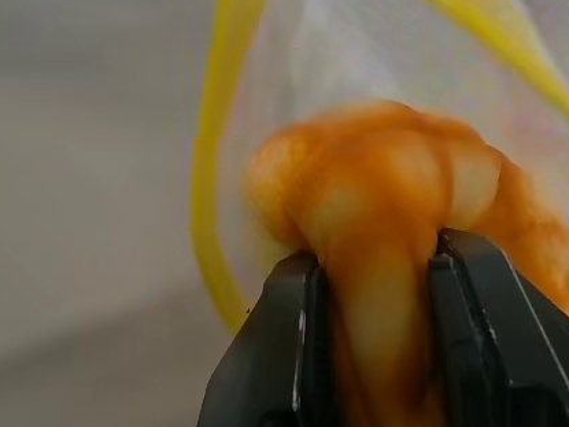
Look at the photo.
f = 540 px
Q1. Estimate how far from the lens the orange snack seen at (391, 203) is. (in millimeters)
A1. Somewhere near 79 mm.

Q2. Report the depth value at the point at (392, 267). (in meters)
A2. Somewhere near 0.074 m.

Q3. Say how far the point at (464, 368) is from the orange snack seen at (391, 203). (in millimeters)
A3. roughly 26 mm

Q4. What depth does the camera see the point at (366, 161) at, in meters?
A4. It's about 0.083 m away.

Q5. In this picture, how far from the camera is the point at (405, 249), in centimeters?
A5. Its depth is about 7.5 cm.

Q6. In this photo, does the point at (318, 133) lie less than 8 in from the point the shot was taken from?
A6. Yes

